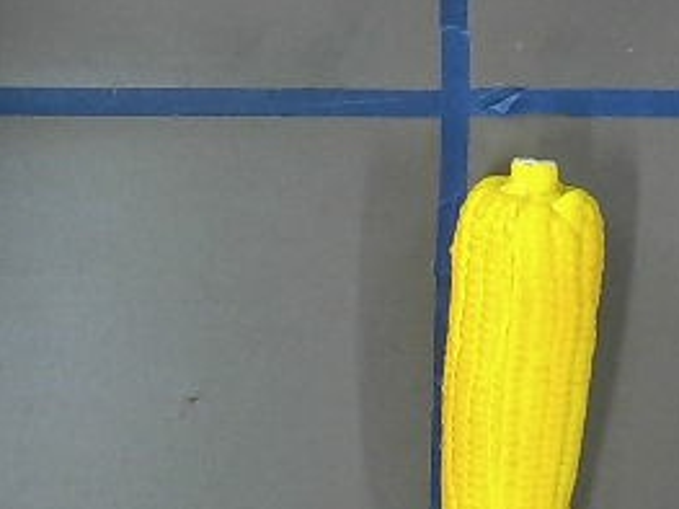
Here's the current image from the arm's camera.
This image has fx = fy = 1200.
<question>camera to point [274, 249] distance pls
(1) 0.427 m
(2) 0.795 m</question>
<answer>1</answer>
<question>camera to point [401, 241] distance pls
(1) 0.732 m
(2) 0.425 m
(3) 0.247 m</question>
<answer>2</answer>
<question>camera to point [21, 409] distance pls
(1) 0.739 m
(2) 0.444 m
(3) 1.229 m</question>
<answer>2</answer>
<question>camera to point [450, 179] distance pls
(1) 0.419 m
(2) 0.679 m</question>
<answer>1</answer>
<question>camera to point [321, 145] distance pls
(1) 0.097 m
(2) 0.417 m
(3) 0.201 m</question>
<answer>2</answer>
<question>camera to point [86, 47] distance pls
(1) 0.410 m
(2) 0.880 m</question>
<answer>1</answer>
